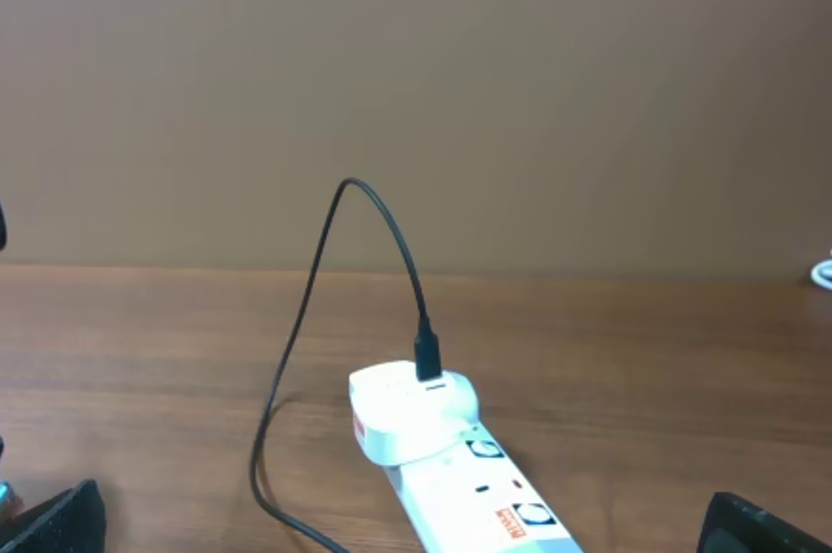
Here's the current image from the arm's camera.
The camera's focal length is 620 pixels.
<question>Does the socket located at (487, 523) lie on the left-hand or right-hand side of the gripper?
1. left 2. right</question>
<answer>2</answer>
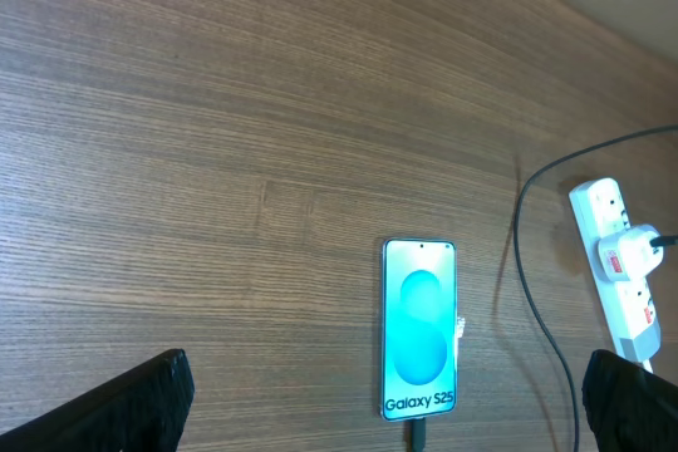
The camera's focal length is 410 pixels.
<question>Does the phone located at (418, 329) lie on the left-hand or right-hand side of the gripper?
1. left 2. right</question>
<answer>2</answer>
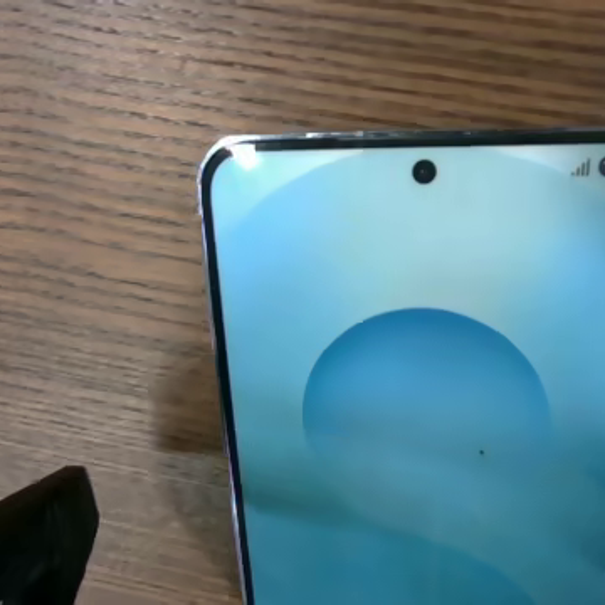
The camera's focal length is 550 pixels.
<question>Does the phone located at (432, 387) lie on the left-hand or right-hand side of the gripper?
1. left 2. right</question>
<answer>2</answer>
